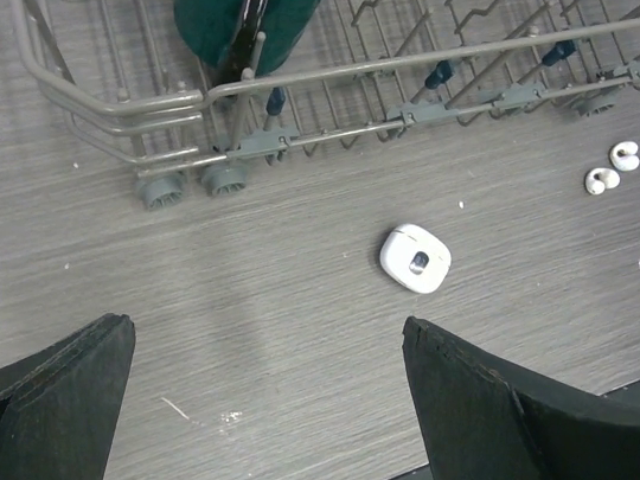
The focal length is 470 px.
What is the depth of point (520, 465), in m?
0.08
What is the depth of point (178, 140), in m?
0.34
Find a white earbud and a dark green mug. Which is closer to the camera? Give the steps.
White earbud: pixel (624, 158), depth ≈ 41.6 cm
Dark green mug: pixel (221, 14), depth ≈ 27.0 cm
Comparison: 27.0 < 41.6
Closer: dark green mug
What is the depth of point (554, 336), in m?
0.39
